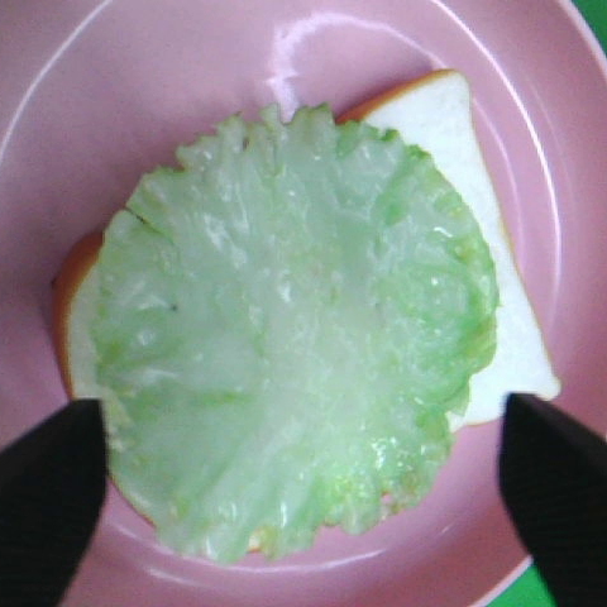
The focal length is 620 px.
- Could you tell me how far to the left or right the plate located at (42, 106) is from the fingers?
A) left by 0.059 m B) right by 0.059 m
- A)
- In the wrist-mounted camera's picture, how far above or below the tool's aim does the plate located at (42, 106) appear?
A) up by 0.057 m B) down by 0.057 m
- A)
